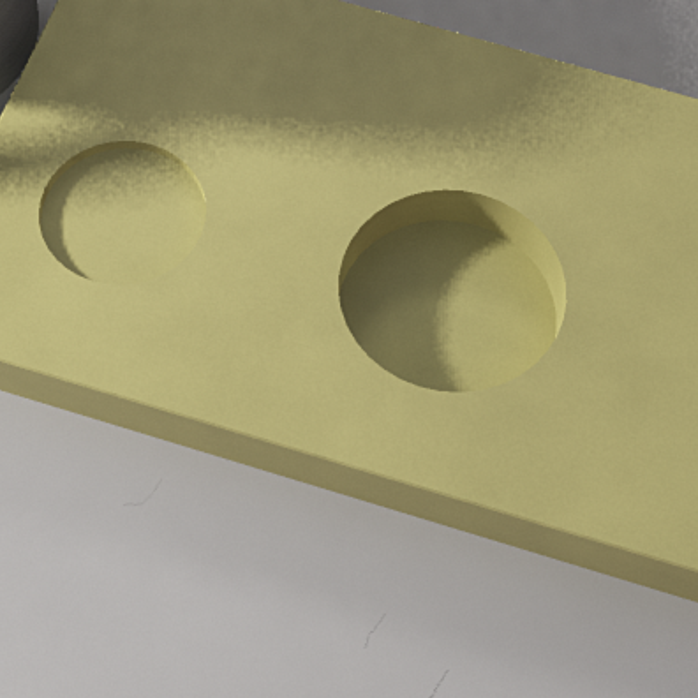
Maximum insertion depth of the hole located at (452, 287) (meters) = 0.014 meters
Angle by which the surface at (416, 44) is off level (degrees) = 0°
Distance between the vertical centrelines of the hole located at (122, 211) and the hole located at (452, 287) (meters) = 0.081 meters
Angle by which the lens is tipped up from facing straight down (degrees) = 26°
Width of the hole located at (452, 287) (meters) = 0.054 meters
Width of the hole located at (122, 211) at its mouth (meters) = 0.040 meters
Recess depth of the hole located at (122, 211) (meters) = 0.003 meters
